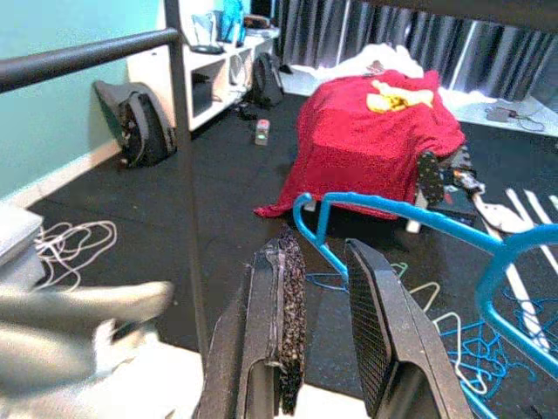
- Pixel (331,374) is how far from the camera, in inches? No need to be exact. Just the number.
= 36
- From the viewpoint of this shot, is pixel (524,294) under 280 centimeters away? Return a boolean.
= True
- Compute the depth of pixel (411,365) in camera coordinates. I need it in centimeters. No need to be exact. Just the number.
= 7
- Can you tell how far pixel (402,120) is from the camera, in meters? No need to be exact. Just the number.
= 1.22
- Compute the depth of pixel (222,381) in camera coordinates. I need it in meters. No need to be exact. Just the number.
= 0.06
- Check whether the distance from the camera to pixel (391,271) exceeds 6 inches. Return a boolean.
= False
